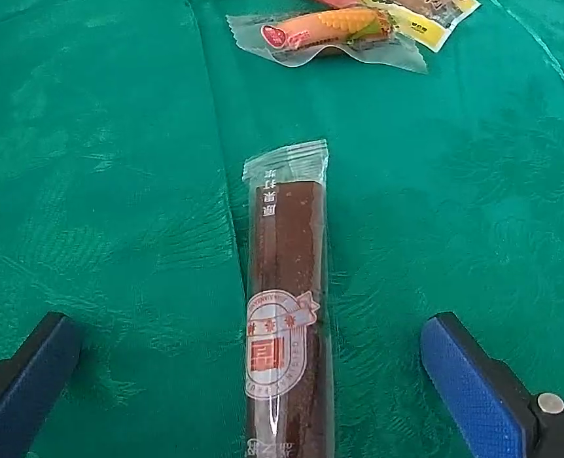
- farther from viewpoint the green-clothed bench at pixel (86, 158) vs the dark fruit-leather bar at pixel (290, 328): green-clothed bench
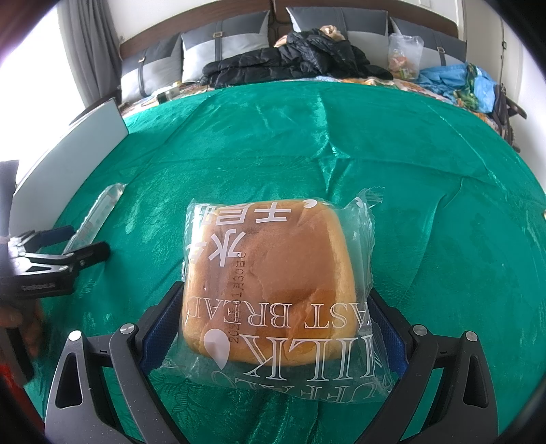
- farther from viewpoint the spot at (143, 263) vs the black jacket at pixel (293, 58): black jacket at pixel (293, 58)
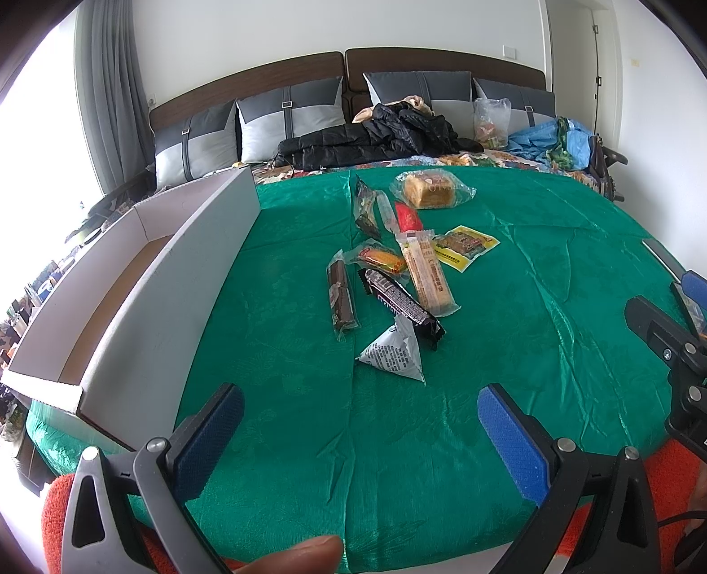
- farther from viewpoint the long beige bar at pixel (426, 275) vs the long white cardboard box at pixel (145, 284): long beige bar
